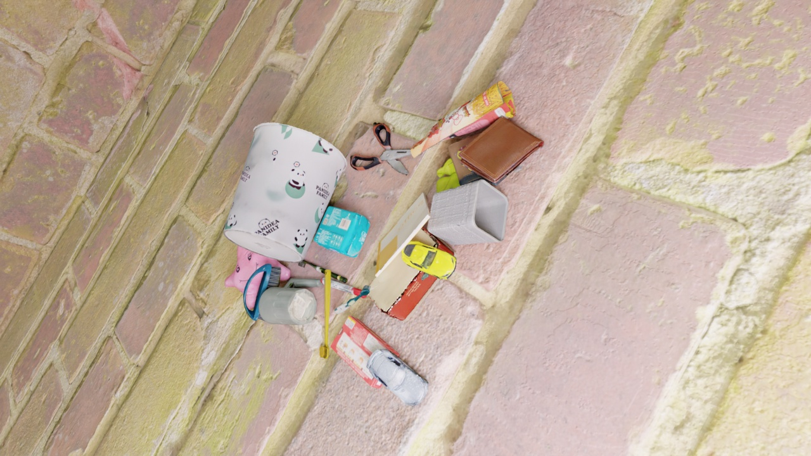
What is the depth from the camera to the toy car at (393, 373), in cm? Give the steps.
Edges: (371, 354), (423, 399)
Actual span parallel to the image plane ≈ 12.0 cm
Apparent span = √((423 − 371)² + (399 − 354)²) = 69 px
Focal length ≈ 580 px
Distance from the camera = focal length × actual span / apparent span = 580 × 12.0 / 69 = 100.9 cm
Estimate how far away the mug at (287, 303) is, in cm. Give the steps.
Edges: (258, 304), (316, 307)
Actual span parallel to the image plane ≈ 12.9 cm
Apparent span = √((316 − 258)² + (307 − 304)²) = 58 px
Distance from the camera = focal length × actual span / apparent span = 580 × 12.9 / 58 = 129.0 cm
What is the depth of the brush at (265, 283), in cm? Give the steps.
Edges: (279, 267), (250, 318)
Actual span parallel to the image plane ≈ 13.5 cm
Apparent span = √((279 − 250)² + (318 − 267)²) = 59 px
Distance from the camera = focal length × actual span / apparent span = 580 × 13.5 / 59 = 132.7 cm
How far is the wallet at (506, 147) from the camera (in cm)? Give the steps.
Edges: (473, 171), (523, 128)
Actual span parallel to the image plane ≈ 11.9 cm
Apparent span = √((523 − 473)² + (171 − 128)²) = 66 px
Distance from the camera = focal length × actual span / apparent span = 580 × 11.9 / 66 = 104.6 cm
